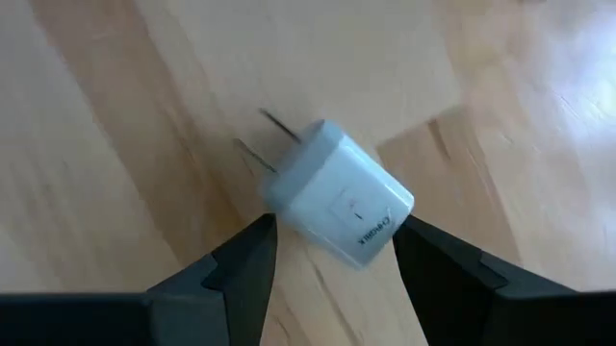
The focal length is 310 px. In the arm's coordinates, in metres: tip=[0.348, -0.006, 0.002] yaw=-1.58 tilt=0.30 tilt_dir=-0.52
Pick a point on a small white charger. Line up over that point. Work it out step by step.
Small white charger: at (336, 204)
Spot straight below the gripper: (338, 226)
Offset right in the image: about -0.005 m
Offset up in the image: about 0.011 m
Image right, in the arm's axes = (cos(yaw), sin(yaw)) = (cos(-1.58), sin(-1.58)) = (-0.009, -1.000)
Image up, in the arm's axes = (-sin(yaw), cos(yaw)) = (1.000, -0.009)
Move = offset right * image right + offset up * image up = -0.005 * (-0.009, -1.000) + 0.011 * (1.000, -0.009) = (0.011, 0.005) m
Target = tip + move = (0.348, -0.006) + (0.011, 0.005) = (0.359, -0.001) m
Distance to move = sqrt(0.011^2 + 0.005^2) = 0.012 m
Lined up before the move (within 0.02 m)? 0.012 < 0.02, so yes
